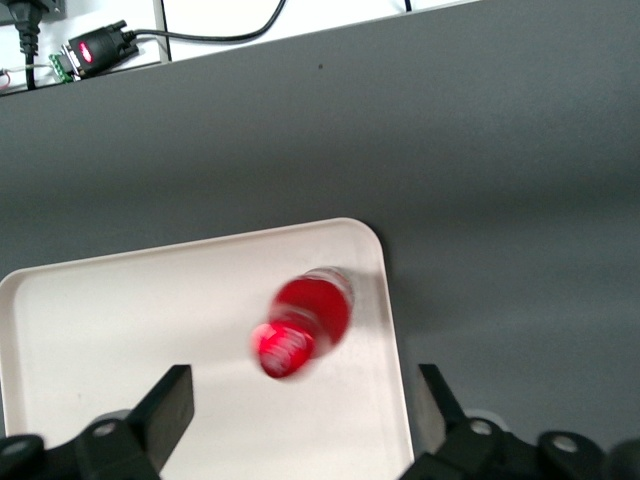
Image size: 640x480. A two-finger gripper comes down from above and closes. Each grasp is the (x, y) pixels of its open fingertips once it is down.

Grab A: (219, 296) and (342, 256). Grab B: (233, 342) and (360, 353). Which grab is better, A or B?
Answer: B

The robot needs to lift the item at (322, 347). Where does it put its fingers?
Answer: [[244, 314], [354, 342]]

